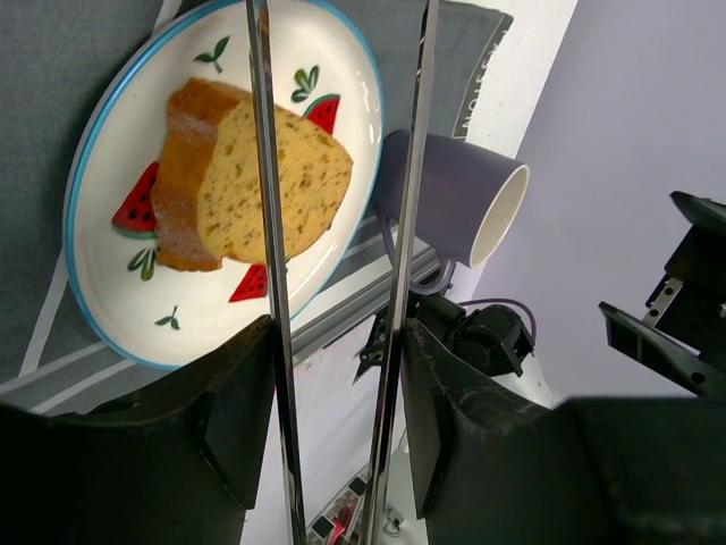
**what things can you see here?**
there's a plate with a slice of cake or bread, a purple mug, a grey cloth with white lines, and some black robot parts.

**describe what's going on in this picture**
a gripper with two thin metal fingers is held in front of a blue-rimmed watermelon-patterned plate with a yellowish slice of cake or bread on it, with a purple mug nearby and black robot parts in the background.

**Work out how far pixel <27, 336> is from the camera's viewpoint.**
approx. 0.19 meters

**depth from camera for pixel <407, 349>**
approx. 0.13 meters

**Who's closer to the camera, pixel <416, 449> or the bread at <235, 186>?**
pixel <416, 449>

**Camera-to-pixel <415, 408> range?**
approx. 0.11 meters

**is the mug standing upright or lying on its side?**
it looks like it's standing upright, with the camera view turned sideways.

